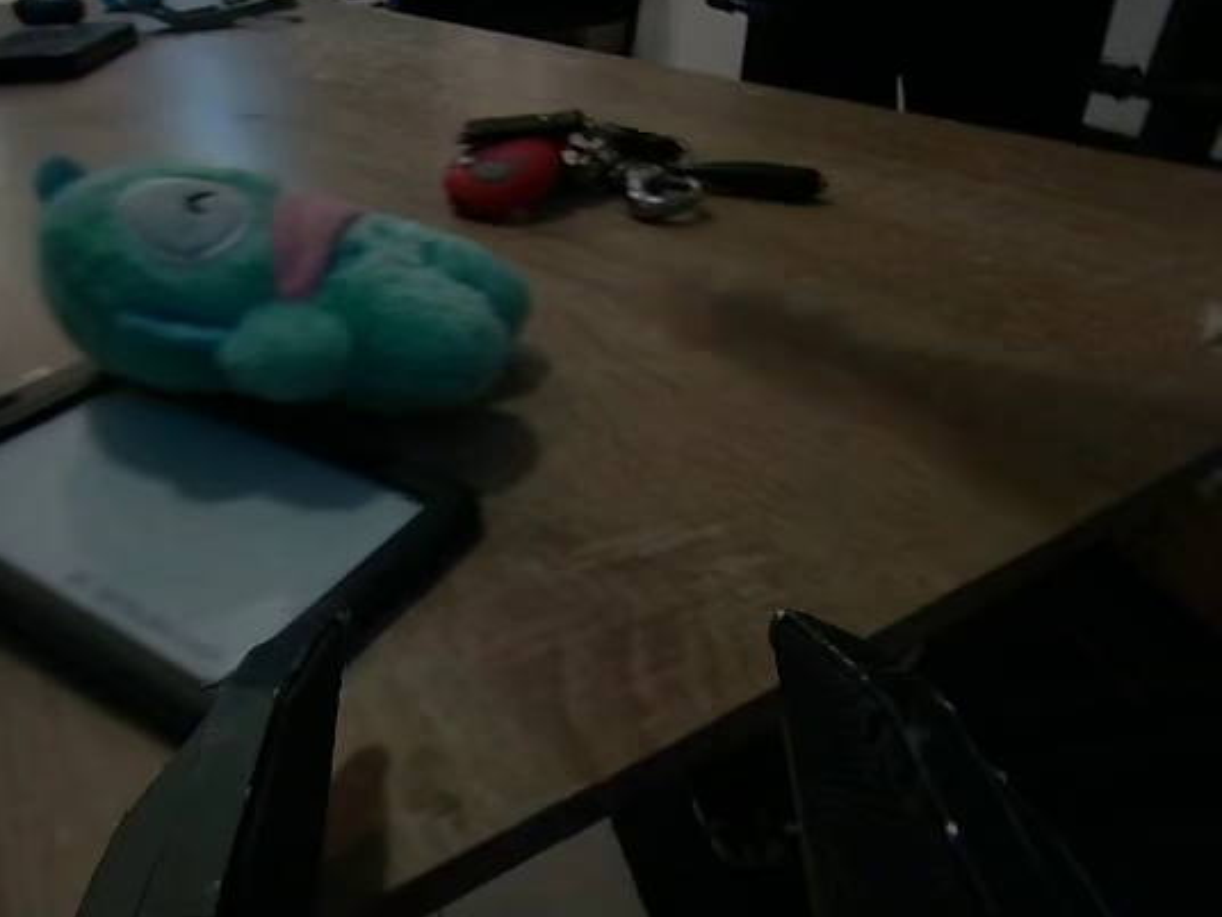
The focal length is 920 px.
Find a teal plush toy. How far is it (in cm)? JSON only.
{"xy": [277, 283], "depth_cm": 17.6}
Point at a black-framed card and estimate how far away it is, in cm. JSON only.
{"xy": [151, 534], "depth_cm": 15.9}
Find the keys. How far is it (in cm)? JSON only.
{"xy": [573, 165], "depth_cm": 33.0}
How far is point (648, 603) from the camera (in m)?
0.152
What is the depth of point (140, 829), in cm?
7.3
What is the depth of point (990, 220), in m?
0.305
